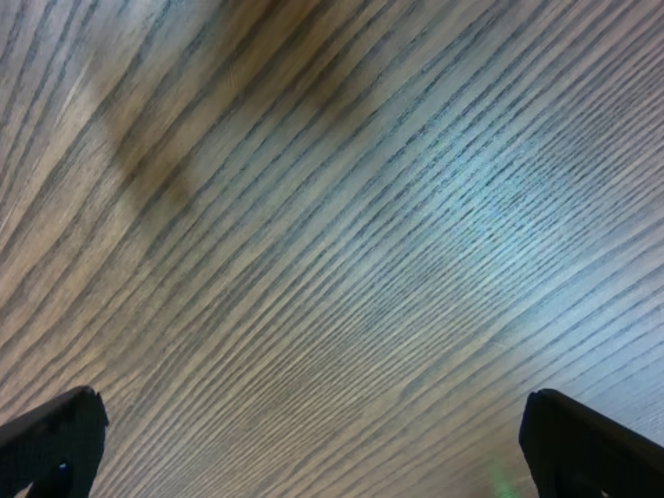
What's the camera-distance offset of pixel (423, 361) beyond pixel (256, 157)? 6.0 cm
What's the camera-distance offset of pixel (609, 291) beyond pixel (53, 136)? 5.3 cm
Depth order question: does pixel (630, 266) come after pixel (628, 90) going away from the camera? Yes
